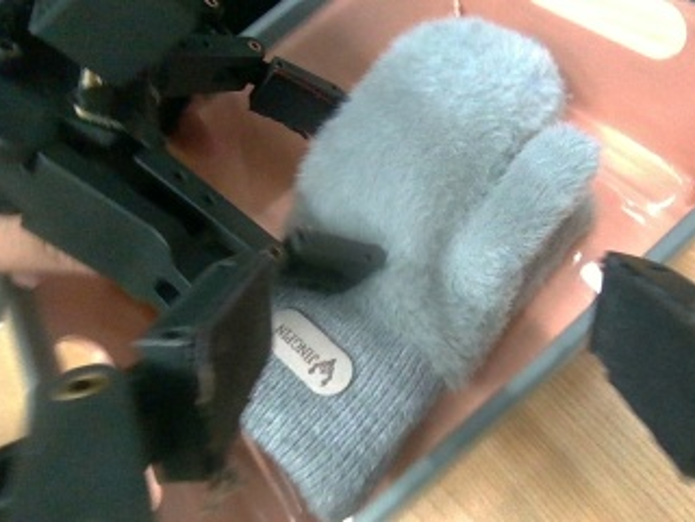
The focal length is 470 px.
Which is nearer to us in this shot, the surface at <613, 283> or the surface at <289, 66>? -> In the comparison between the surface at <613, 283> and the surface at <289, 66>, the closer to the camera is the surface at <613, 283>.
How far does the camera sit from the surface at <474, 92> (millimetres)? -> In this image, the depth of the surface at <474, 92> is roughly 183 mm.
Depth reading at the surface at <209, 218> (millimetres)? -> The surface at <209, 218> sits 140 mm from the camera.
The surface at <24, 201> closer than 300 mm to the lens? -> yes
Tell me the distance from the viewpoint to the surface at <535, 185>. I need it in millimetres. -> The surface at <535, 185> appears at a camera distance of 155 mm.
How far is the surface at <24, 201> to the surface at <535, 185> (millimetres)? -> The surface at <535, 185> lies at a distance from the surface at <24, 201> of about 148 mm.
